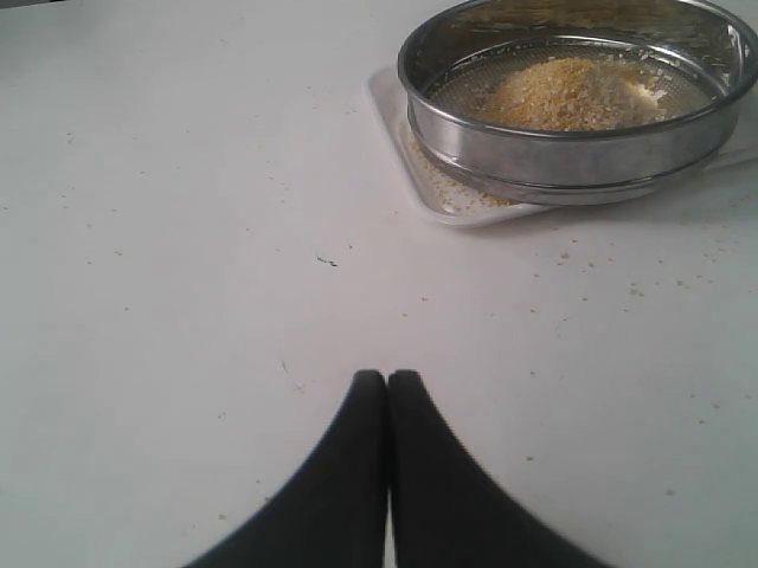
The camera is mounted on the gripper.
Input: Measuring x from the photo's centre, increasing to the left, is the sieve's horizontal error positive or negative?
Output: negative
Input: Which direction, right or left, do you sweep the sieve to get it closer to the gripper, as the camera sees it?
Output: left
